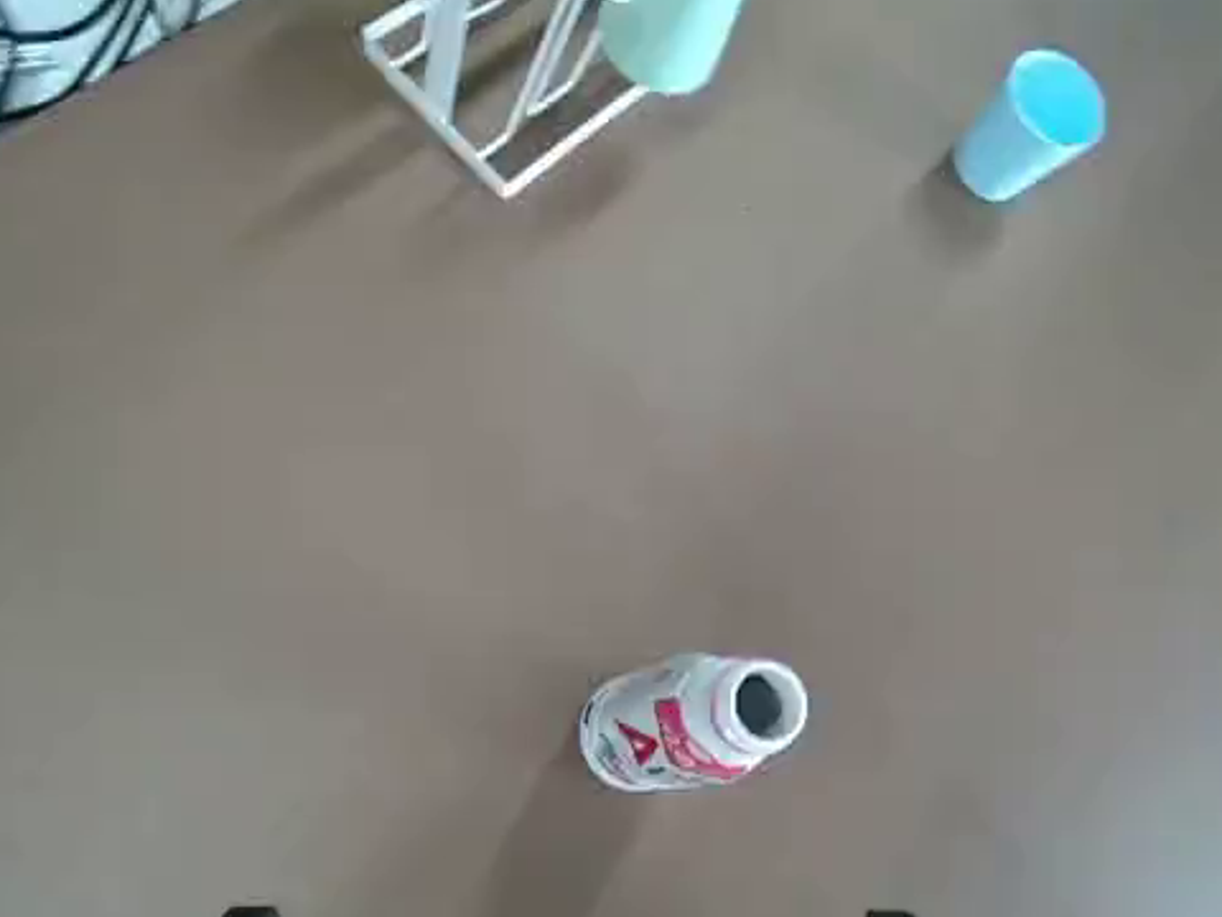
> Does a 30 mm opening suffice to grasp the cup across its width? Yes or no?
no
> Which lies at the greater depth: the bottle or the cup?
the cup
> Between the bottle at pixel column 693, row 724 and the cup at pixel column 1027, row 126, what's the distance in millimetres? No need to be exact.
~511 mm
